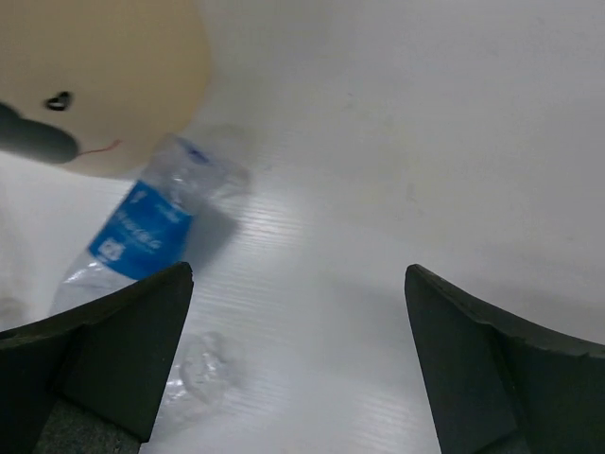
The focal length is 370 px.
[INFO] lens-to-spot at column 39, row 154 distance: 256 mm
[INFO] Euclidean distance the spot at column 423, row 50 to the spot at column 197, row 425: 357 mm
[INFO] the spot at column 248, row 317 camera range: 303 mm
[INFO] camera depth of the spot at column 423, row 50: 299 mm
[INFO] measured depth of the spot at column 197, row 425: 303 mm
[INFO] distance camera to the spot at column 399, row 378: 283 mm
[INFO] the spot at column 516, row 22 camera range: 290 mm
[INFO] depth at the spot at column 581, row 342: 76 mm
